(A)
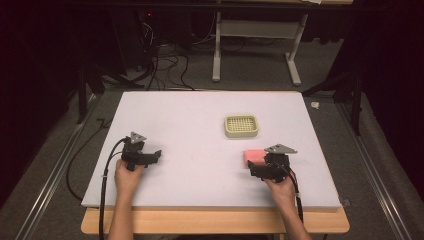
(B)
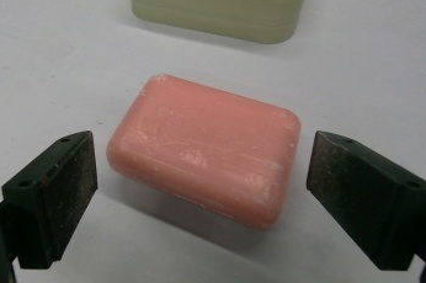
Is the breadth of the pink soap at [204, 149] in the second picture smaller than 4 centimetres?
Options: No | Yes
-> No
